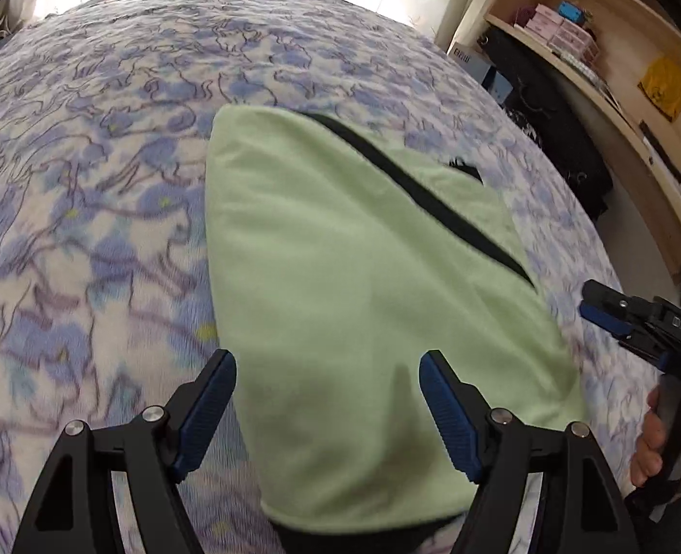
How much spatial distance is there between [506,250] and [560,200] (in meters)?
0.361

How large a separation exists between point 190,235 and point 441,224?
18.9 cm

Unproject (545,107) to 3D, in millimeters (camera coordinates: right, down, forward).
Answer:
(698, -564, 703)

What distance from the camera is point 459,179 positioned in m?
0.270

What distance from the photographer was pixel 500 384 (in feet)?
0.555

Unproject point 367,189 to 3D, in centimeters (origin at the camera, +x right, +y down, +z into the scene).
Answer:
(1.9, -6.1, 20.1)

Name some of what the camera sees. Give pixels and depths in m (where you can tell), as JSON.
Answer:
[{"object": "wooden shelf", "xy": [617, 60]}, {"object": "light green garment", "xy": [350, 288], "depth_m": 0.146}]

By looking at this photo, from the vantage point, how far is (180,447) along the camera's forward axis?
0.195 feet

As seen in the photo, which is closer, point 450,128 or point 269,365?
point 269,365

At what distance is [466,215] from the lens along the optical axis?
0.249 meters

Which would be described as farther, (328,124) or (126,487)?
(328,124)

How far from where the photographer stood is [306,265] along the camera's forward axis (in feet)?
0.485

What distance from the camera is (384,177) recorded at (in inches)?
8.37

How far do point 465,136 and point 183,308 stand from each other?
0.473 metres

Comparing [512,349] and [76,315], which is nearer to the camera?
[76,315]

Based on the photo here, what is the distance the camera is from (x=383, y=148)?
24.7cm

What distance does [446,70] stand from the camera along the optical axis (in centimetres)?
56.3

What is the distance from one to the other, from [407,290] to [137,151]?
0.262 m
